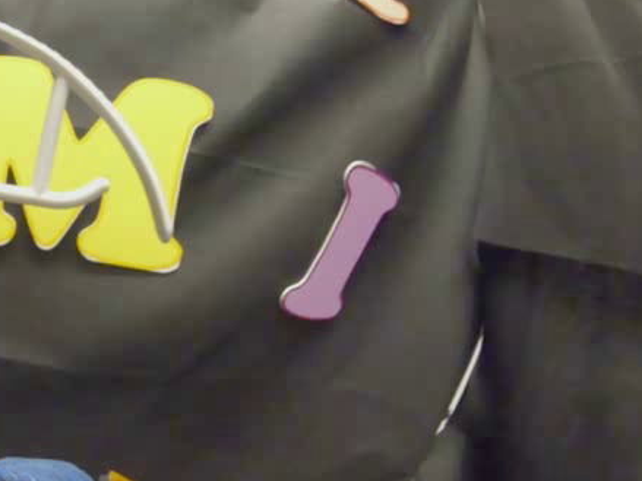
Please compare the spot at pixel <398, 195> and the spot at pixel <225, 320> and say which is nearer to the camera. Answer in a sentence. Answer: From the camera's viewpoint, the closer of the spot at pixel <398, 195> and the spot at pixel <225, 320> is the spot at pixel <225, 320>.
What's the distance to the spot at pixel <480, 320> from the camera position in inches? Tell me briefly. Answer: The depth of the spot at pixel <480, 320> is 38.9 inches.
Q: distance between the spot at pixel <473, 367> and the spot at pixel <398, 195> in inches? Answer in a sentence. Answer: The distance separating the spot at pixel <473, 367> and the spot at pixel <398, 195> is roughly 17.8 inches.
what is distance between the spot at pixel <457, 285> and the spot at pixel <462, 253>
Use inches. Answer in a sentence. Answer: A straight line from the spot at pixel <457, 285> to the spot at pixel <462, 253> would be 2.9 inches long.
how far away is the spot at pixel <473, 367> from the camera in this shot
Use inches. Answer in a sentence. Answer: Measured from the camera, the spot at pixel <473, 367> is 38.7 inches away.
Work out how far the spot at pixel <225, 320> is from the spot at pixel <480, 320>. Use inches. Answer in a sentence. Answer: The spot at pixel <225, 320> and the spot at pixel <480, 320> are 23.3 inches apart.
What's the z-distance of the spot at pixel <462, 253> from the camera in inches? Answer in a sentence. Answer: Seen from the camera, the spot at pixel <462, 253> lies at a depth of 38.0 inches.
